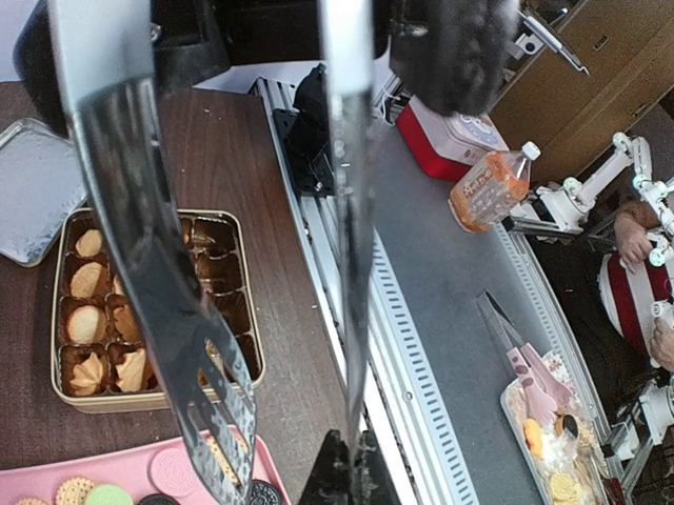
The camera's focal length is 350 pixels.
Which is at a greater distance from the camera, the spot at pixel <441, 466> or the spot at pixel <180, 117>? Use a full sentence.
Given the spot at pixel <441, 466> and the spot at pixel <180, 117>, the farther one from the lens is the spot at pixel <180, 117>.
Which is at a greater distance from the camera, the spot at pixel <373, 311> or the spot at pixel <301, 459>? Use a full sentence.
Given the spot at pixel <373, 311> and the spot at pixel <301, 459>, the farther one from the lens is the spot at pixel <373, 311>.
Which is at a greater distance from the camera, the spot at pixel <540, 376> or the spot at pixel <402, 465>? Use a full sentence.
Given the spot at pixel <540, 376> and the spot at pixel <402, 465>, the farther one from the lens is the spot at pixel <540, 376>.
